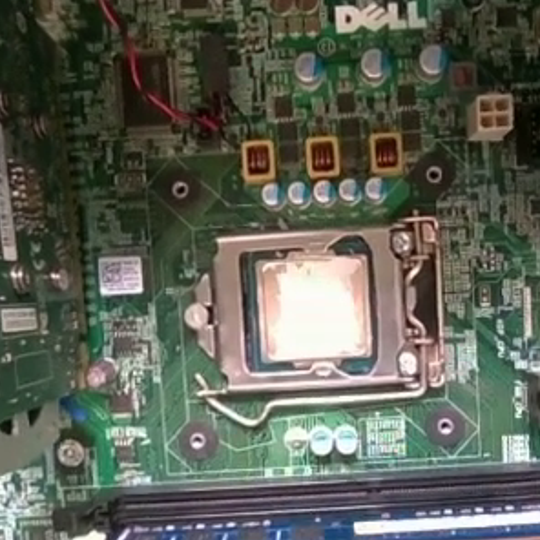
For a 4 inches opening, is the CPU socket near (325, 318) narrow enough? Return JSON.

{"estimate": true}

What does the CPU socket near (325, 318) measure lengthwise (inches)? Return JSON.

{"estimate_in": 2.9}

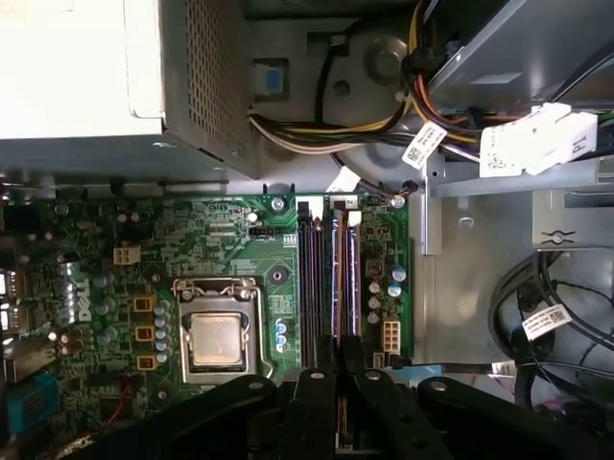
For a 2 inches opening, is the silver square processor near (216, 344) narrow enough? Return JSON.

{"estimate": true}

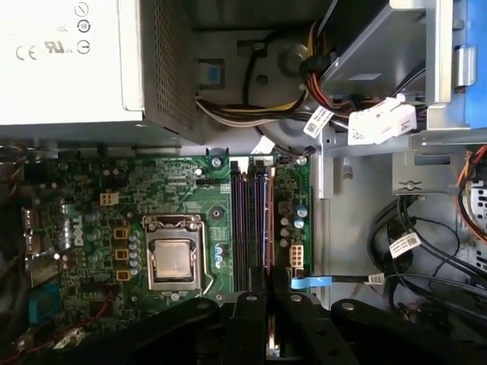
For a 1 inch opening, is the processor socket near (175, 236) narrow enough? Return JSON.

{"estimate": false}

